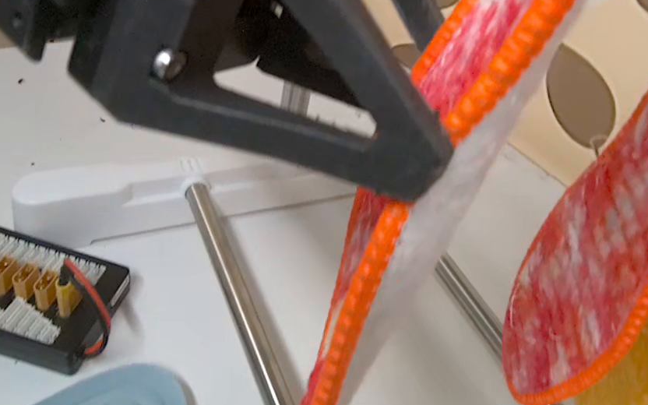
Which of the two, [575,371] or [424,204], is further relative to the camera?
[575,371]

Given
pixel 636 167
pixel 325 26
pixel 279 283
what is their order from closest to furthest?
pixel 325 26 → pixel 636 167 → pixel 279 283

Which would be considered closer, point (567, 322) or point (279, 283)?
point (567, 322)

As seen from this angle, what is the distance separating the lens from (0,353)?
32.2 centimetres

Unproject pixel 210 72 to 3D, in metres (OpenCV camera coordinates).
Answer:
(-0.027, -0.030, 0.124)

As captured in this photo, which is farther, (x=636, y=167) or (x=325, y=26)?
(x=636, y=167)

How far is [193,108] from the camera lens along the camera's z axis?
0.378 ft

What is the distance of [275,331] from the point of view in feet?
1.226

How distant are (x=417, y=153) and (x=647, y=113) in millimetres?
128

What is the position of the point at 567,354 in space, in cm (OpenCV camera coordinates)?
(9.5, 5.4, 20.5)

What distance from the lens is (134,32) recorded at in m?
0.110

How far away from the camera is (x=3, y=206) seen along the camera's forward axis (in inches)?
15.92

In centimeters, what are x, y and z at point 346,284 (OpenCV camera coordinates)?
(0.6, 1.9, 13.6)

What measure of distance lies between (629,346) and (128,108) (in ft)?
0.570

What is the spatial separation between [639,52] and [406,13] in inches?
18.07

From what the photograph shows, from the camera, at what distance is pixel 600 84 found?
537 mm

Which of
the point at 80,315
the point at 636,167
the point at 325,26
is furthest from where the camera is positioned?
the point at 80,315

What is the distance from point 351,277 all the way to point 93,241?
316 millimetres

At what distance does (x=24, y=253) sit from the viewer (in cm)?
35.4

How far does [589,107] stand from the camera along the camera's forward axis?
1.811 feet

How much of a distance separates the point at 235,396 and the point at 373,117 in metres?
0.266

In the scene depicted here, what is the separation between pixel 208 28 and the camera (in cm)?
11.3
